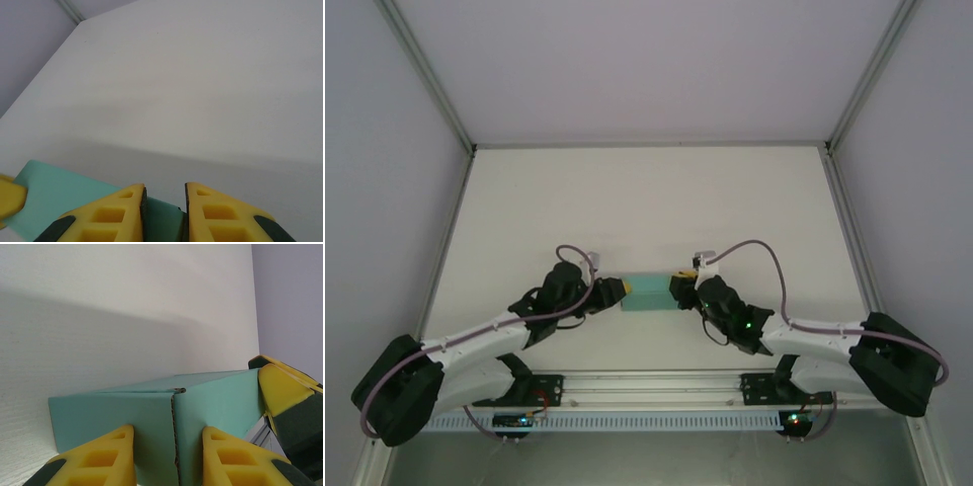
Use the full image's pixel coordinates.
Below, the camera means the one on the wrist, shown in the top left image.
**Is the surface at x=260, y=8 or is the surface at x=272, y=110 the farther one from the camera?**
the surface at x=260, y=8

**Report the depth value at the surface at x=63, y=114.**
38.8 cm

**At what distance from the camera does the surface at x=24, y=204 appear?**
13.8 cm

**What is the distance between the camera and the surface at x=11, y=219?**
13.4 cm

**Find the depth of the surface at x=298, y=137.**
17.2 cm

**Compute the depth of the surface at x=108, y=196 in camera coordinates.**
7.8 cm

